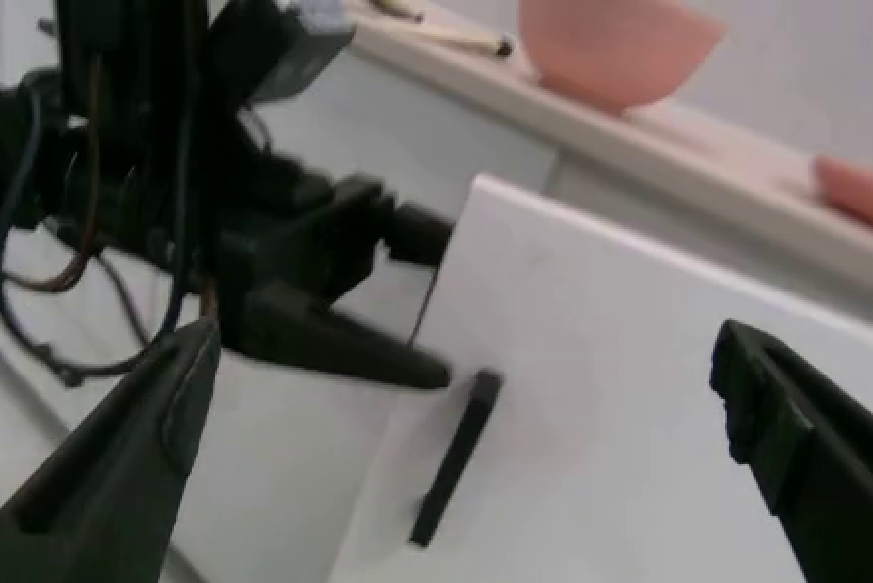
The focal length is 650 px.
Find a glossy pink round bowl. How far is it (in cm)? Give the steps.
Location: (619, 50)
Opposite edges: (530, 56), (708, 56)
Apparent span = 708 - 530 = 178 px
Actual span ~ 11.4 cm
Distance from the camera = focal length * actual span / apparent span = 650 * 11.4 / 178 = 41.6 cm
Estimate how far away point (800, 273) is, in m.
0.33
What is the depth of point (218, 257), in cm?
23.2
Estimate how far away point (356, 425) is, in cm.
56.3
